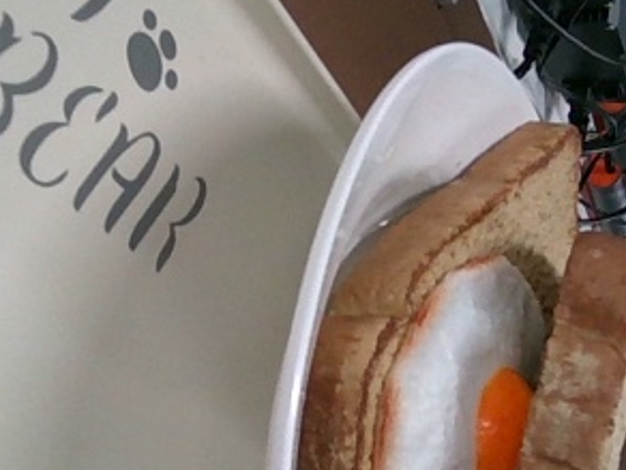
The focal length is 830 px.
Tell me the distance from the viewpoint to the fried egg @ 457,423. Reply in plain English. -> The distance from the camera to the fried egg @ 457,423 is 18.4 cm.
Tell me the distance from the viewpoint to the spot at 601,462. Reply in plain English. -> The distance from the camera to the spot at 601,462 is 17.0 cm.
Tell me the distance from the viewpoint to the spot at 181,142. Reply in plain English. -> The distance from the camera to the spot at 181,142 is 21.8 cm.
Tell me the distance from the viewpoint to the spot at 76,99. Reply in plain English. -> The distance from the camera to the spot at 76,99 is 18.5 cm.
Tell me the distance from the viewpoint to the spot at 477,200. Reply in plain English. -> The distance from the camera to the spot at 477,200 is 20.5 cm.
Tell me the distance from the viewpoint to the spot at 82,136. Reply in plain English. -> The distance from the camera to the spot at 82,136 is 18.7 cm.
